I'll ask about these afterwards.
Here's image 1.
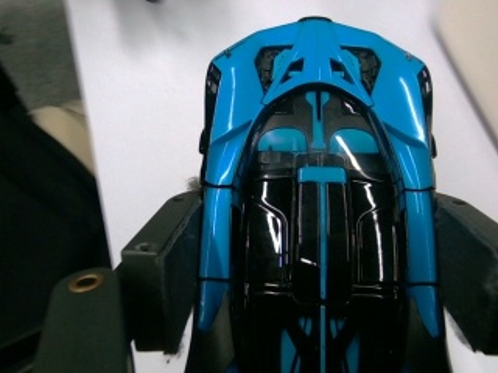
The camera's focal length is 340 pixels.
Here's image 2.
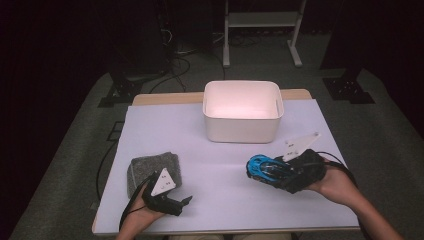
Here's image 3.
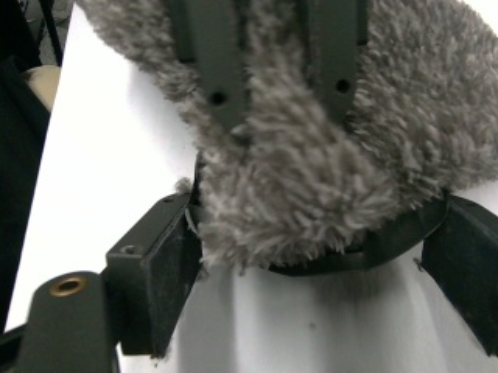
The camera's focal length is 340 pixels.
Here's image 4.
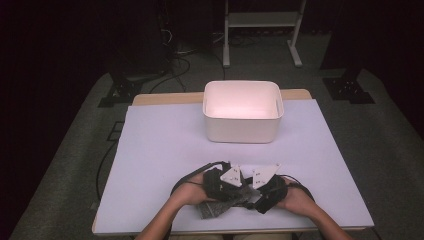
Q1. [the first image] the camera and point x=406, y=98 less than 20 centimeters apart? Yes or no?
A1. Yes

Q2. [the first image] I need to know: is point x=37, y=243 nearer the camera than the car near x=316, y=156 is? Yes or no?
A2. No

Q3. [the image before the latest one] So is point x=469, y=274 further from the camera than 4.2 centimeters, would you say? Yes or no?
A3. Yes

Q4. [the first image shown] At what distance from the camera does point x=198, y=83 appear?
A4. 27.4 centimeters or so.

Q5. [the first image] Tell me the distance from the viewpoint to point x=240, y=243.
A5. Roughly 8.0 centimeters from the viewpoint.

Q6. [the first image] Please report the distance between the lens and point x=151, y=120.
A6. 26.3 centimeters from the camera.

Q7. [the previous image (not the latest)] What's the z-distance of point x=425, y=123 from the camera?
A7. Maybe 7.8 centimeters.

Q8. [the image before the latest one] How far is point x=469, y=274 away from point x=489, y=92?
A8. Estimated: 5.1 centimeters.

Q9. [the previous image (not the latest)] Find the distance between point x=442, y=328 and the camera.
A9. About 9.9 centimeters from the camera.

